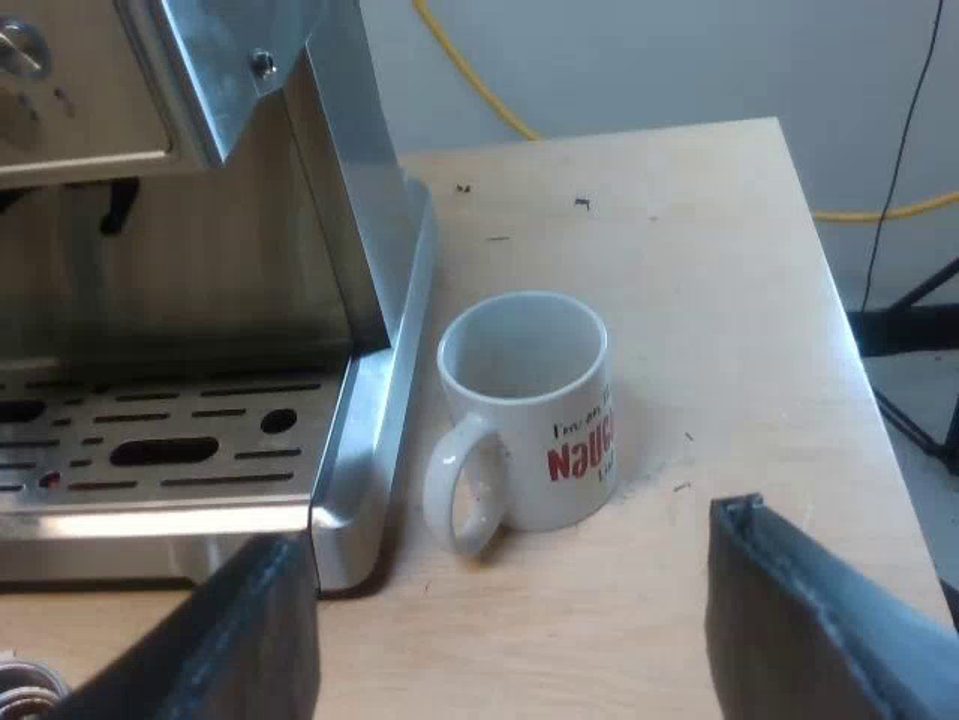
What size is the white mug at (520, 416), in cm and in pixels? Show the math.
Actual size ≈ 12.1 cm
Edges: (520, 291), (520, 530)
Size in pixels = 530 - 291 = 239 px
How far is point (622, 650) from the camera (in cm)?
41.3
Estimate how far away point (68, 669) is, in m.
0.447
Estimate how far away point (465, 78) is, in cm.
146.0
